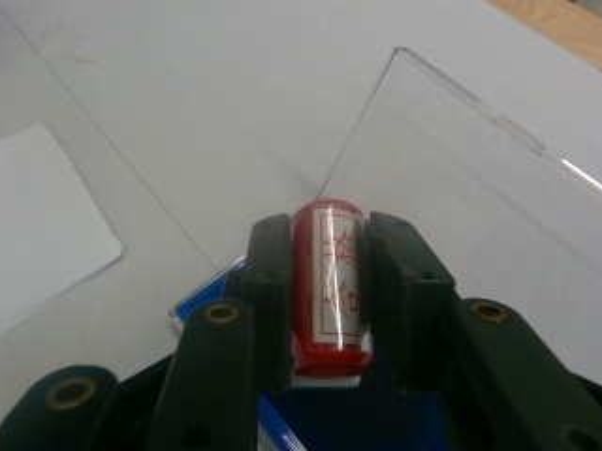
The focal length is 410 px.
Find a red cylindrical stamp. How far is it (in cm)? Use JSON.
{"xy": [330, 344], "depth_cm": 8.7}
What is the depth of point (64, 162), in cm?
22.6
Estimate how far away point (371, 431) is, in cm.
15.6
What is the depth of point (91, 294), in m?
0.192
